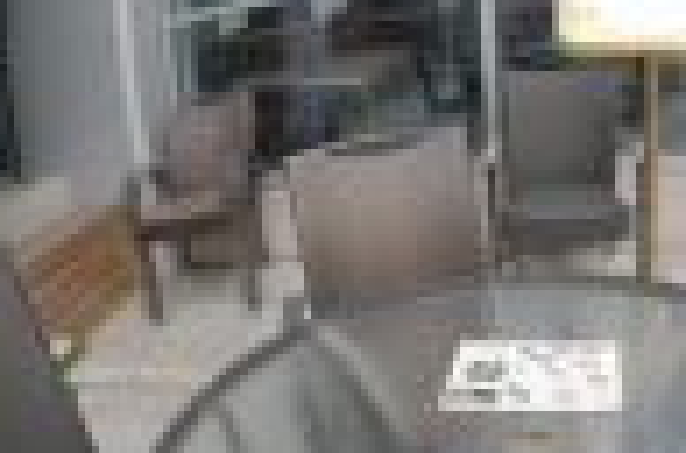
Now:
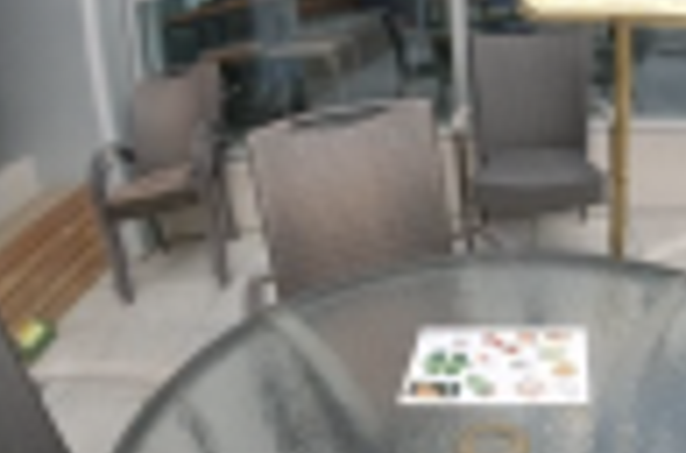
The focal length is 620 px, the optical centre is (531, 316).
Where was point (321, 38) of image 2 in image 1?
[352, 72]
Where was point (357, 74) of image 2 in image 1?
[386, 107]
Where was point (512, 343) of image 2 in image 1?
[548, 354]
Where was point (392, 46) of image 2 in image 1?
[421, 80]
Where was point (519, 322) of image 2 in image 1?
[554, 336]
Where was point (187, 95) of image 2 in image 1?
[220, 122]
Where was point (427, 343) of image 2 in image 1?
[467, 353]
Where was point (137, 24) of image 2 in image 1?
[172, 50]
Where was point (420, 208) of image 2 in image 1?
[454, 235]
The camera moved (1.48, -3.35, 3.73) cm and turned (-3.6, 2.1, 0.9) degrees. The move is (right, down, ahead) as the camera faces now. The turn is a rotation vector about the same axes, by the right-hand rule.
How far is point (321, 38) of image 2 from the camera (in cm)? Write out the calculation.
Match in image 1: (352, 72)
Lens distortion: too large to triangulate
Estimated depth ~ 290.4 cm
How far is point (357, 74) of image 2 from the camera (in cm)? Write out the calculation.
Match in image 1: (386, 107)
Lens distortion: too large to triangulate
Estimated depth ~ 301.1 cm
